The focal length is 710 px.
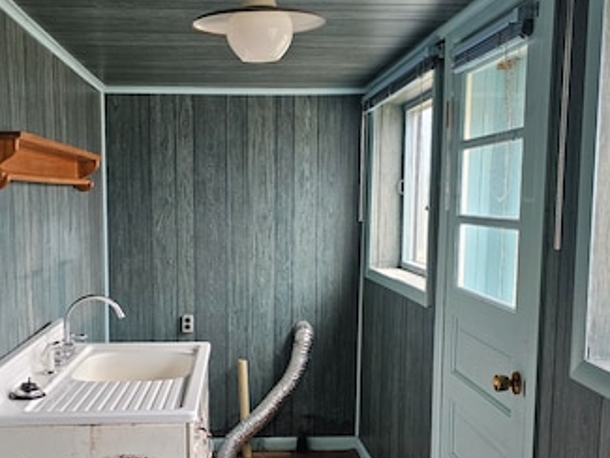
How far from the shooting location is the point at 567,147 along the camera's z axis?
175 cm

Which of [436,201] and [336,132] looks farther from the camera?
[336,132]

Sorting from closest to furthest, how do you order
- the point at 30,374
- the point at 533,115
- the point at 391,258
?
the point at 533,115 → the point at 30,374 → the point at 391,258

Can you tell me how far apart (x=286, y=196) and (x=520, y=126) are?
86.5 inches

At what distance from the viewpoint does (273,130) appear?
4.17m

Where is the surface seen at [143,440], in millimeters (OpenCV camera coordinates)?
(-457, 598, 1962)

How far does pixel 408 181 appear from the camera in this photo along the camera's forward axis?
386 centimetres

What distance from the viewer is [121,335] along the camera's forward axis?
4103 mm

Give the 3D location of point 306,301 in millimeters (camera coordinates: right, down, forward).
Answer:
(8, 432, 4200)

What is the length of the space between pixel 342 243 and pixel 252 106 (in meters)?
0.95

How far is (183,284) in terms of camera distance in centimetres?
414

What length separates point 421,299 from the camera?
2.99m

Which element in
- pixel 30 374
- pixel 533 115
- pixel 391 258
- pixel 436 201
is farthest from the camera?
pixel 391 258

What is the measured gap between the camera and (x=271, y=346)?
13.8 ft

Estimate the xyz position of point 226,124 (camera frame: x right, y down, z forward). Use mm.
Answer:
(-455, -590, 4137)

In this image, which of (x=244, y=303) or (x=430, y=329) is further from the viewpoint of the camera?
(x=244, y=303)

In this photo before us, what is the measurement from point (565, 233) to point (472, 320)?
71cm

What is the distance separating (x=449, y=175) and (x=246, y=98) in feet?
5.88

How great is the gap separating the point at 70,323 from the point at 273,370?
142cm

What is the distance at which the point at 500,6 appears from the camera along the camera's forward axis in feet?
7.25

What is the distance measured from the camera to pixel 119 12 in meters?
2.49

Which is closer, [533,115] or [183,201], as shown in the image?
[533,115]

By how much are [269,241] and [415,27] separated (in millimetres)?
1765
